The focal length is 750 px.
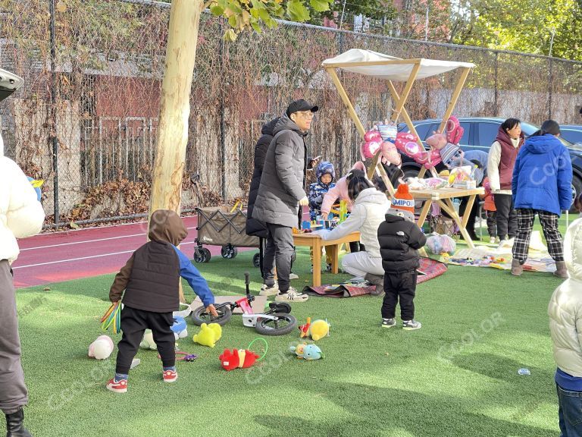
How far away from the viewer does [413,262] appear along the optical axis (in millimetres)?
6824

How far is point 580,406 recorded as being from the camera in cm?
372

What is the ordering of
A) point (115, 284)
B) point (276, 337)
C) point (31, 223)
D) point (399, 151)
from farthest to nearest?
point (399, 151)
point (276, 337)
point (115, 284)
point (31, 223)

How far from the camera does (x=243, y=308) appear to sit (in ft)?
23.2

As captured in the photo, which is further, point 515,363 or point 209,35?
point 209,35

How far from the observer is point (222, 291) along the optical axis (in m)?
8.44

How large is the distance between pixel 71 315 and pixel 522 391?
435 centimetres

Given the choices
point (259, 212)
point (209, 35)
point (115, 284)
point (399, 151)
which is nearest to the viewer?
point (115, 284)

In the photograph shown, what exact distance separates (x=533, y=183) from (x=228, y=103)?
8.45 m

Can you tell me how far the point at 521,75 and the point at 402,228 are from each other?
2038cm

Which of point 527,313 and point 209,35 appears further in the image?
point 209,35

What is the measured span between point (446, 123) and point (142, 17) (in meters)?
6.08

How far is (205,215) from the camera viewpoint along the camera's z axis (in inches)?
396

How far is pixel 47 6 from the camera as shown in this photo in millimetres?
12484

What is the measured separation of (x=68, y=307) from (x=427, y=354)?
3.78m

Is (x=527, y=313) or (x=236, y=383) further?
(x=527, y=313)

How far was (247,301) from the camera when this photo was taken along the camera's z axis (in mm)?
7180

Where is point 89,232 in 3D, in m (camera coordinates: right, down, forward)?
(-3.60, 0.25, 13.38)

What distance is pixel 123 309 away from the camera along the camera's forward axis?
524 centimetres

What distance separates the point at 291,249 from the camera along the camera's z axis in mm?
7840

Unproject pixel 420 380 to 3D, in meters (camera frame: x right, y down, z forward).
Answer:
(0.93, 1.16, 5.36)

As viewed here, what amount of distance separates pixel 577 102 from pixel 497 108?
6329mm

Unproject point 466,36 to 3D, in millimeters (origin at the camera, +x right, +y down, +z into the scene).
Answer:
(7285, -7568, 31000)
